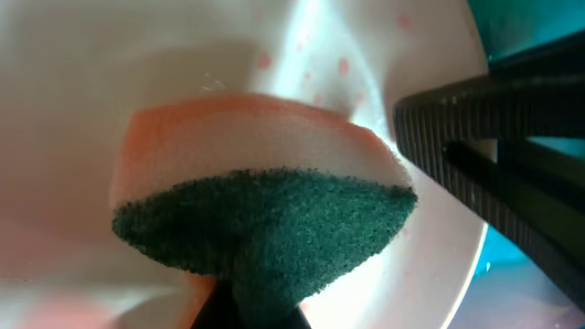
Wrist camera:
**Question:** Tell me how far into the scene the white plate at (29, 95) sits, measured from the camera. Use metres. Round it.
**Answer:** Its depth is about 0.07m.

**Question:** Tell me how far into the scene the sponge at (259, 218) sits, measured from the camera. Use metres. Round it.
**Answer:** Its depth is about 0.06m.

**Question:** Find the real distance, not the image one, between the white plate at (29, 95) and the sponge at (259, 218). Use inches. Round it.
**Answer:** Around 2in, point to point.

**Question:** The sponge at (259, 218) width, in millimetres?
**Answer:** 55mm

